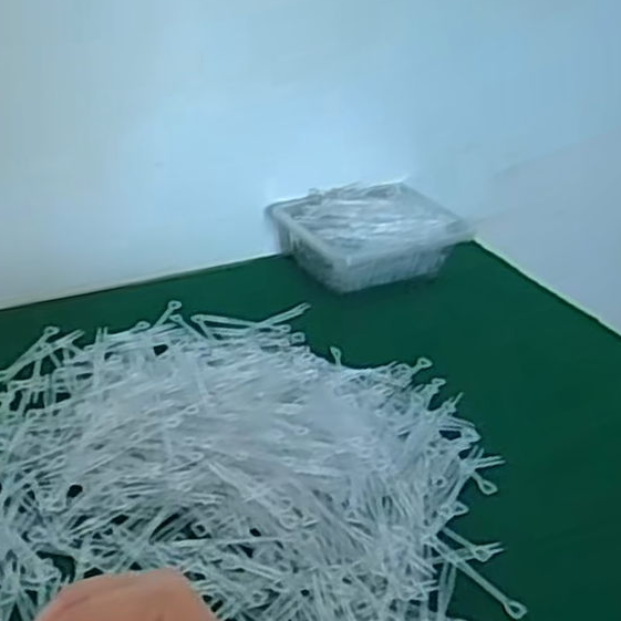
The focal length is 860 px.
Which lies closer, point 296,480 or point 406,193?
point 296,480

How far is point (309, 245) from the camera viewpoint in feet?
2.667

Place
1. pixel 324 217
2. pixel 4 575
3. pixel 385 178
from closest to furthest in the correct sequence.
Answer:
pixel 4 575, pixel 324 217, pixel 385 178

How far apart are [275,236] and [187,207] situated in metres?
0.100

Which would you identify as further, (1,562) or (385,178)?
(385,178)

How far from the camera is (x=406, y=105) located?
3.193ft

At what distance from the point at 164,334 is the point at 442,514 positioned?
11.09 inches

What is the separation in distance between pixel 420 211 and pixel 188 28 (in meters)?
0.301

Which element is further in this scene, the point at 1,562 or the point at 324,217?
the point at 324,217

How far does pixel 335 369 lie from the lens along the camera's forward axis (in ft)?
2.292

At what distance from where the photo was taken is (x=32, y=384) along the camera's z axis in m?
0.660

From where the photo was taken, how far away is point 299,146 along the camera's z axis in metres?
0.899

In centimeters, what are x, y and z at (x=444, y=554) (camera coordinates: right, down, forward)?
(8.6, 15.7, 55.8)

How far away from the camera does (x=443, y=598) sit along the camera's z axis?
0.531 meters

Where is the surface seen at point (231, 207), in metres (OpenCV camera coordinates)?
(-0.082, -0.107, 0.896)

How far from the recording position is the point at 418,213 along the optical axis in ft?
2.801

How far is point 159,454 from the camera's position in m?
0.594

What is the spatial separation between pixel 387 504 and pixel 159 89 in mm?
513

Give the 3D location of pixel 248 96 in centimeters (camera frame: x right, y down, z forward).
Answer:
(-6.4, -22.1, 89.1)

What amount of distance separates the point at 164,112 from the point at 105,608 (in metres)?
0.623

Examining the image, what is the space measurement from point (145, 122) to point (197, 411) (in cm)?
39.0

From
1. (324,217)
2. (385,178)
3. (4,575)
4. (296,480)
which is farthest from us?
(385,178)

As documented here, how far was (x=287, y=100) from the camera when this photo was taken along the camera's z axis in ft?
2.944
